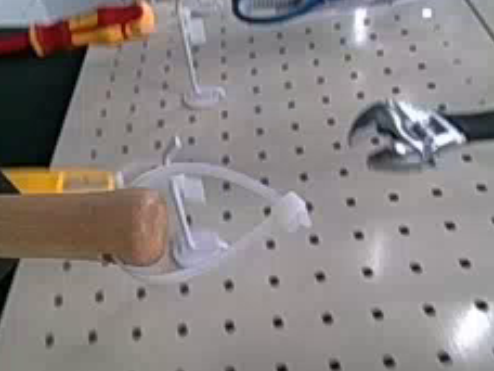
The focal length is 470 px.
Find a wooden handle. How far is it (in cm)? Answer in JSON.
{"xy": [94, 226], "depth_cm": 10.7}
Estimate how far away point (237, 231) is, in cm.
32.8
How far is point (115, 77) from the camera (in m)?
0.48
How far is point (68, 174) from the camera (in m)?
0.27
